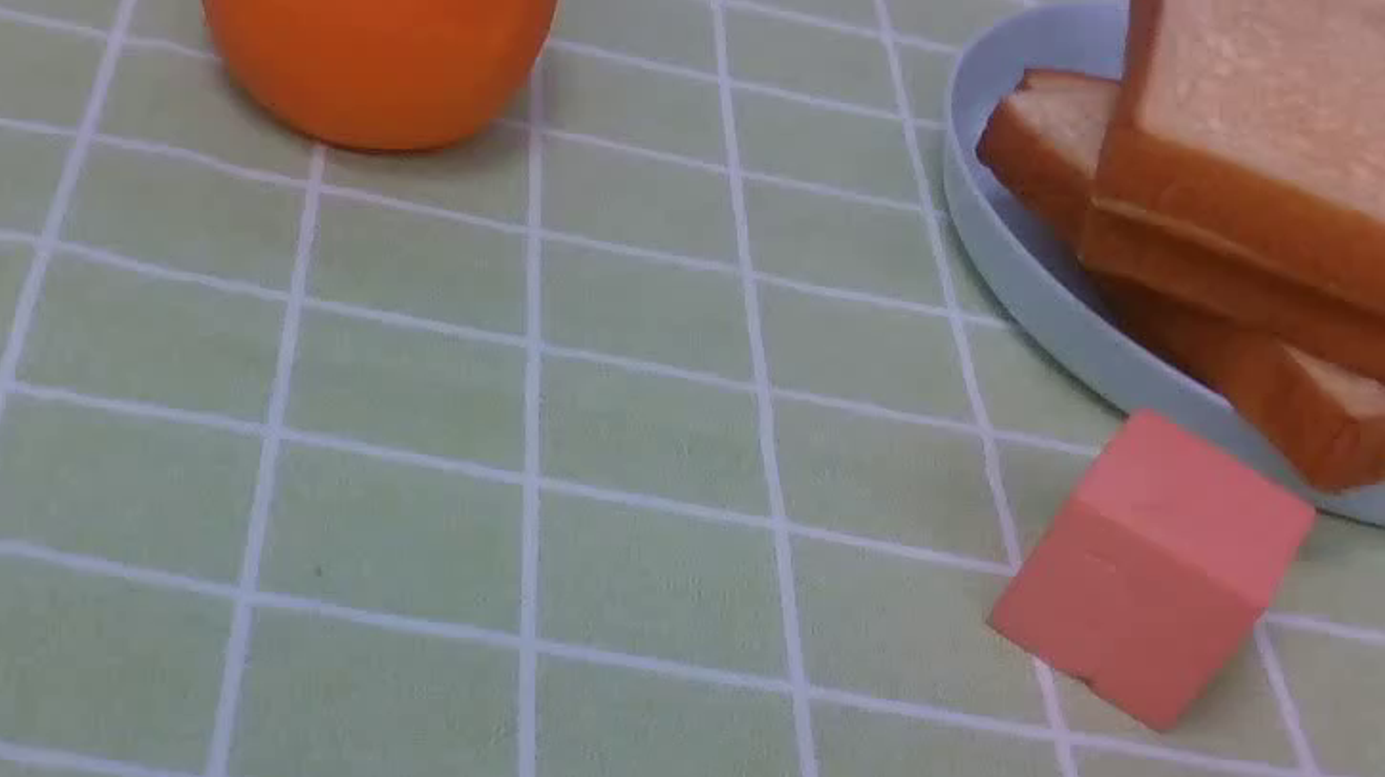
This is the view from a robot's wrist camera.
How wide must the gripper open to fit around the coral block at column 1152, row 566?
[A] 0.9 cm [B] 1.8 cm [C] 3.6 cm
C

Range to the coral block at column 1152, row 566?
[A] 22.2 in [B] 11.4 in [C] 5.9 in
B

